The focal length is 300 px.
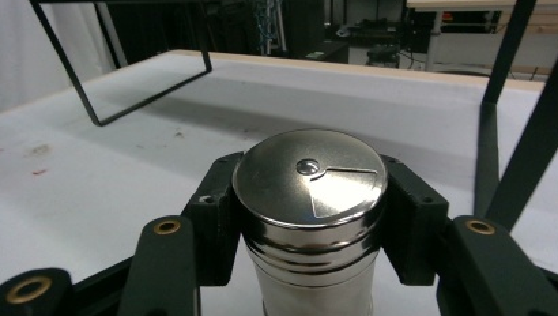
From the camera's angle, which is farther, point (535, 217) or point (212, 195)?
point (535, 217)

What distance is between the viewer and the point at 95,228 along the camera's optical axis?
22.0 cm

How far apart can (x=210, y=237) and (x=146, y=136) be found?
29.0 cm

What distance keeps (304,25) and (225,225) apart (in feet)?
8.043

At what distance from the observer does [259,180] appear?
0.081m

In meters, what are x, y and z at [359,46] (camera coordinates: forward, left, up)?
(2.867, -0.784, 1.076)

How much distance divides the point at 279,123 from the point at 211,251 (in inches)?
10.28

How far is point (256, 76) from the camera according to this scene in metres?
0.455

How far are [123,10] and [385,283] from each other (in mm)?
2048

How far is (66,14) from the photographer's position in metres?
1.463

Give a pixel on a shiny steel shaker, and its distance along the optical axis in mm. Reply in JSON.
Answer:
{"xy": [309, 221], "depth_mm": 68}

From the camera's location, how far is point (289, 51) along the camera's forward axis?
2.468 meters

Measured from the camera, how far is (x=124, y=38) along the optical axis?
176.1 cm

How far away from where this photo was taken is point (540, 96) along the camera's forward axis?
0.126m

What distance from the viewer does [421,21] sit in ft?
7.450

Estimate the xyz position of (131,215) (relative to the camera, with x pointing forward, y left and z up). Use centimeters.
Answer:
(22.7, 11.4, -4.5)

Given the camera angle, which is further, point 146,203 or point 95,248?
point 146,203

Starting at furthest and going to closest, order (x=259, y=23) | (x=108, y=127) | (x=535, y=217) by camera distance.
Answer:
(x=259, y=23), (x=108, y=127), (x=535, y=217)
